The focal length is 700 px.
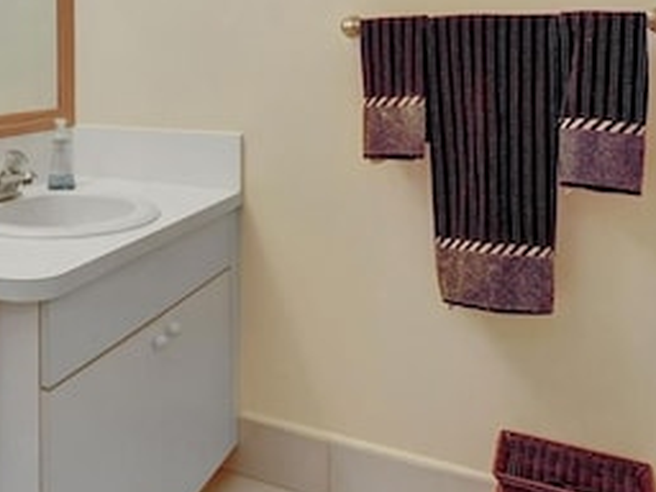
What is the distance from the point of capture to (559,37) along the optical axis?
1.48 m

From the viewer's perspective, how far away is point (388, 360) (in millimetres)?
1779

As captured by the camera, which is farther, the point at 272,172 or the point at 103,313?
the point at 272,172

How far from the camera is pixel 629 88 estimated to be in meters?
1.45

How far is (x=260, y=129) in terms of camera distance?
1725mm

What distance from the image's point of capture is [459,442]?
1.79m

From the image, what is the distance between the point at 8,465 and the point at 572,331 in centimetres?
115

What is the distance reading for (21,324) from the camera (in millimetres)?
1037

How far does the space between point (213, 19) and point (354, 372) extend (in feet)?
3.00

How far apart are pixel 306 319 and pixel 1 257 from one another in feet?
2.84

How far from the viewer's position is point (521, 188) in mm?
1537

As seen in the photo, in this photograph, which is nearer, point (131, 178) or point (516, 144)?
point (516, 144)

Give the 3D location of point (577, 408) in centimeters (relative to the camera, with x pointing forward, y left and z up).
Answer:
(171, -48, -31)

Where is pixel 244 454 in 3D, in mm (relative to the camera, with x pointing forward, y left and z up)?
(1924, 233, -524)

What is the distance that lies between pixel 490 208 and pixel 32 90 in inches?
44.0

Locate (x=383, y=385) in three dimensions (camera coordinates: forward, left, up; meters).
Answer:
(1.80, -0.10, -0.31)

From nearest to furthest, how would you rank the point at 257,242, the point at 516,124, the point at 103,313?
the point at 103,313 → the point at 516,124 → the point at 257,242

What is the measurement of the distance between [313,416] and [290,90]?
80cm

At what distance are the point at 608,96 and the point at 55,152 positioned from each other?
1197 millimetres

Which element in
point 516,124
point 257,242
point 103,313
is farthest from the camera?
point 257,242

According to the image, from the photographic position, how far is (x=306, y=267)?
1778 mm

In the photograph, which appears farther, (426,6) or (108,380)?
(426,6)

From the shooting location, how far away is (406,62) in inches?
60.7
